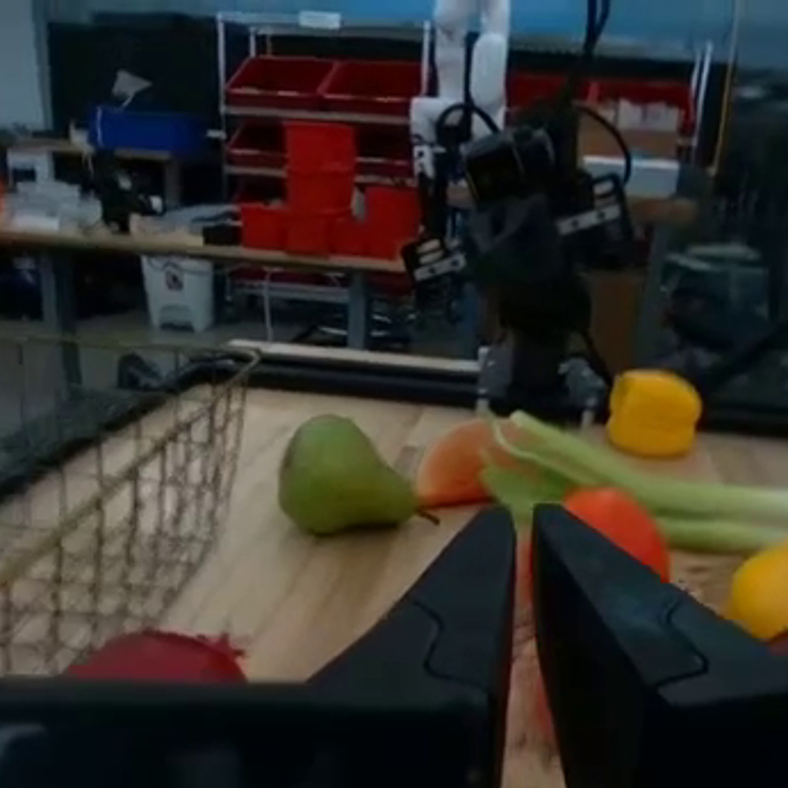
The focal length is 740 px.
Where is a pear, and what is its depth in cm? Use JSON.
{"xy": [340, 488], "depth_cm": 47.3}
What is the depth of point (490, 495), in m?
0.556
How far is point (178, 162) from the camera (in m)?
4.191
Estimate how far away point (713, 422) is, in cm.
74.7
